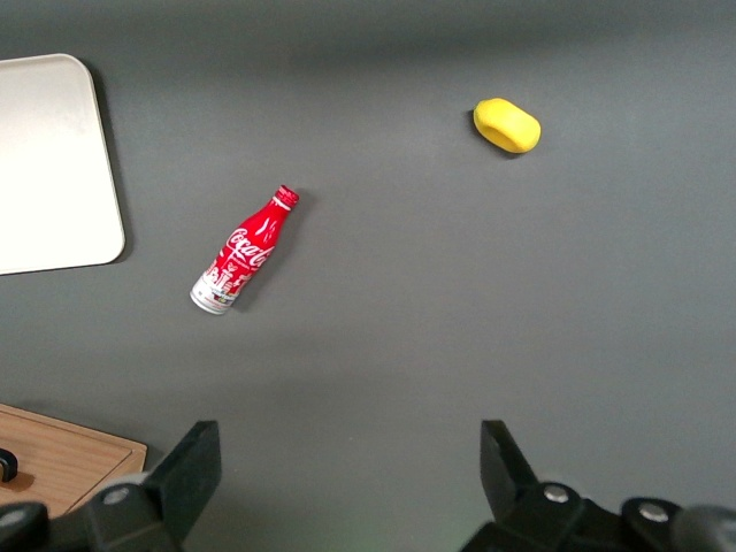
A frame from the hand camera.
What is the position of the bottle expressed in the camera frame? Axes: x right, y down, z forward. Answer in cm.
[-15.9, -3.0, 54.6]
